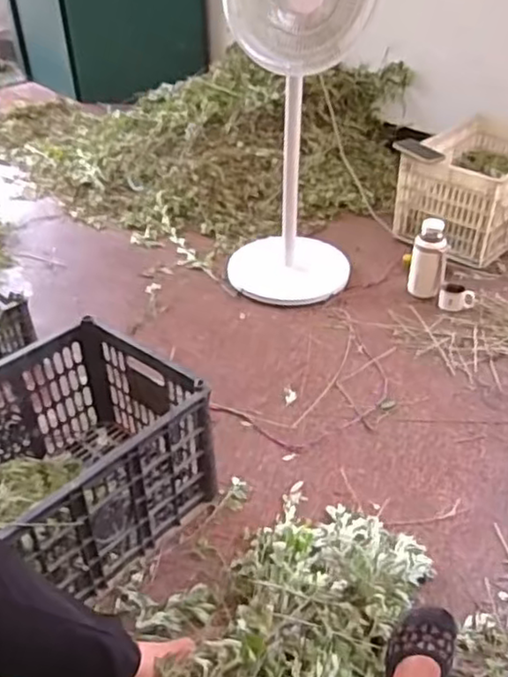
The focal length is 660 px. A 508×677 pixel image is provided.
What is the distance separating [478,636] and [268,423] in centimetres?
61.8

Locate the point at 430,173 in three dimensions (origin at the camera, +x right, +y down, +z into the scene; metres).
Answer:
(0.539, -0.499, 2.029)

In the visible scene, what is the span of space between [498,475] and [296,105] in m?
1.026

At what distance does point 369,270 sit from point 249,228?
1.413 ft

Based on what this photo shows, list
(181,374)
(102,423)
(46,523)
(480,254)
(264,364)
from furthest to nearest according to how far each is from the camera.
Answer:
(480,254)
(264,364)
(102,423)
(181,374)
(46,523)

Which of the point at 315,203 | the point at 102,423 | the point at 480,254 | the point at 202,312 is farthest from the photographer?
the point at 315,203

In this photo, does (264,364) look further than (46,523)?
Yes

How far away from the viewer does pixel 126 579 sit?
44.73 inches

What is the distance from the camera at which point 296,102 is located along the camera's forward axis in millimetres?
1703

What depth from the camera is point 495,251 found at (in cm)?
210.9

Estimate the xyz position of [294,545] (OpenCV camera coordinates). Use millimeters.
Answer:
(69, 355, 1105)

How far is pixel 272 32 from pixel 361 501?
1.086 m

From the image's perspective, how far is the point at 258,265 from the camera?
78.88 inches

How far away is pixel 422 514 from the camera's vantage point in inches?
49.37

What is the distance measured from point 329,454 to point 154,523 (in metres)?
0.406

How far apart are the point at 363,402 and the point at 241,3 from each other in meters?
0.933

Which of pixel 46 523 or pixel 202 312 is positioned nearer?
pixel 46 523

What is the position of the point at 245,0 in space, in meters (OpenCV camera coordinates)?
(-0.017, -0.744, 1.504)

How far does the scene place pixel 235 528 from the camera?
122.5 cm

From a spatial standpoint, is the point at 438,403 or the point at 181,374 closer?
the point at 181,374

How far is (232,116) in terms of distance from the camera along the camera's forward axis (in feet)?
8.358

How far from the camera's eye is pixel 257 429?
1.442m

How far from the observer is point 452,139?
7.424 ft
